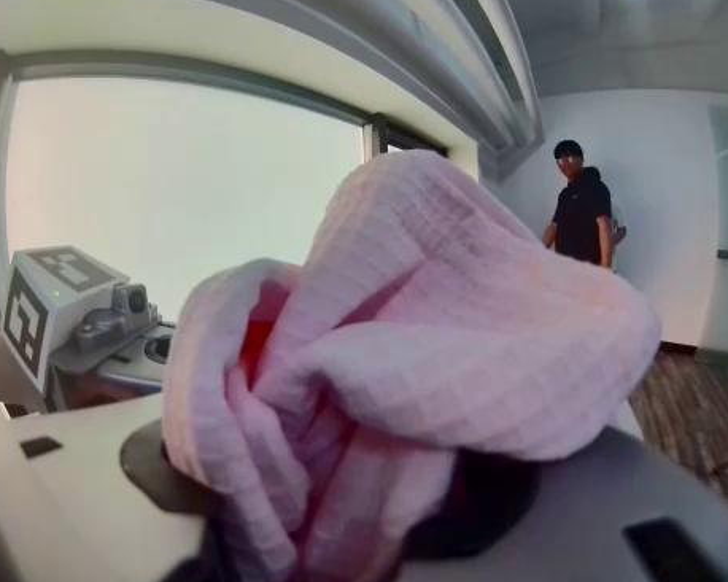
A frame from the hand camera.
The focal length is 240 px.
If I drew a straight line from pixel (156, 242) to pixel (490, 99), how long would it be? (Unit: inches) Digits only.
80.6
how far is pixel (278, 406) from pixel (259, 213) in real life
(Unit: inches) Digits only.
36.8
Pixel (259, 213) — depth? (Unit: inches) Digits only.
33.8
Check if pixel (515, 177) is closer to camera than pixel (156, 242).
No
